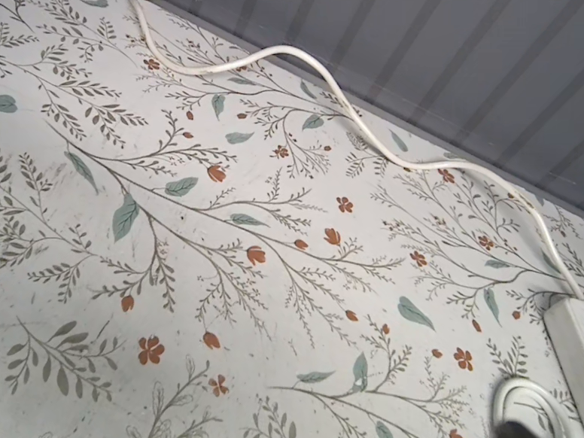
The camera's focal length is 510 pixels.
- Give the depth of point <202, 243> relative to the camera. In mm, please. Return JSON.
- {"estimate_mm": 364}
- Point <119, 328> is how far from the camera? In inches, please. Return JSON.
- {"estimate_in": 12.0}
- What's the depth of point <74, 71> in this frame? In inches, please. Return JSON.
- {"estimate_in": 15.9}
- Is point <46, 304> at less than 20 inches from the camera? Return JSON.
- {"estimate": true}
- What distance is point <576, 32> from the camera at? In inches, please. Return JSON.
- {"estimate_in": 20.1}
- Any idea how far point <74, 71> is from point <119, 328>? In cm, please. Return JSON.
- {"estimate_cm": 21.9}
